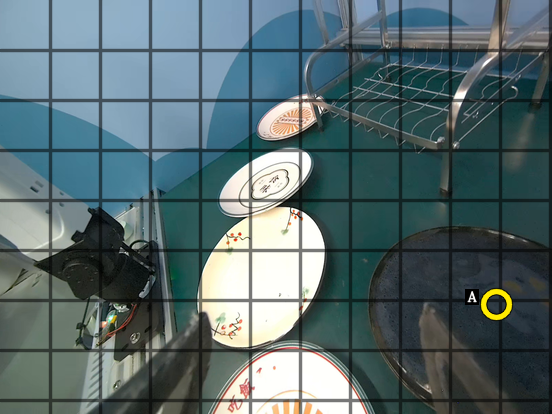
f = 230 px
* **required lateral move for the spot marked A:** Right
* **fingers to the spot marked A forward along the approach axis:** 3.5 inches
